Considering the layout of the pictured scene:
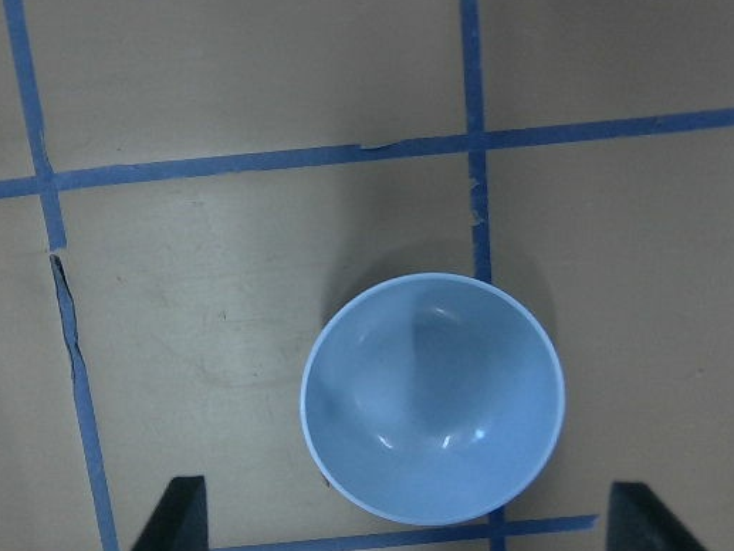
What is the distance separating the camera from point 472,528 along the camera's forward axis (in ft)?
1.376

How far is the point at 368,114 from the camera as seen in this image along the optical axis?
1.191 ft

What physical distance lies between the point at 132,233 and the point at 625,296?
287mm

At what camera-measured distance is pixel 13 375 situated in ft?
1.259

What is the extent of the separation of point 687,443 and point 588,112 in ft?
0.695

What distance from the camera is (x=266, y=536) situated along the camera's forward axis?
414 millimetres

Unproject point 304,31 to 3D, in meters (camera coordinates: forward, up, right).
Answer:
(0.353, 0.131, -0.034)

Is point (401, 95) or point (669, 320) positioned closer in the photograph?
point (401, 95)

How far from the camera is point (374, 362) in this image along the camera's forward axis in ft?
1.252

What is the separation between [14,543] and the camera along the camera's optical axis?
40.6cm

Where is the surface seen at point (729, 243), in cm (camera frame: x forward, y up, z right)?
(38.8, 1.8, 20.8)

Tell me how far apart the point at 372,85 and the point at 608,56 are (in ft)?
0.421

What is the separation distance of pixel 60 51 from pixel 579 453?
38.1cm

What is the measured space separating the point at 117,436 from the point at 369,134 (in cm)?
23.6

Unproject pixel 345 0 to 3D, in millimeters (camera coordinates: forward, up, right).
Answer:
(351, 146, -11)

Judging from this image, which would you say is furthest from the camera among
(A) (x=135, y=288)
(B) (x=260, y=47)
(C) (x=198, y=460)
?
(C) (x=198, y=460)

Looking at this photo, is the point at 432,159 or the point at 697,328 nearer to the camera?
the point at 432,159

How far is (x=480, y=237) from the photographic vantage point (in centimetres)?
38.2

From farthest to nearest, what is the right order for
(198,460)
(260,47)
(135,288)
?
1. (198,460)
2. (135,288)
3. (260,47)

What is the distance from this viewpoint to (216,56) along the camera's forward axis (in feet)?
1.157

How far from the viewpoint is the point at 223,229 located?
37.2 cm

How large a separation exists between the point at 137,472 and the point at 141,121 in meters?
0.211
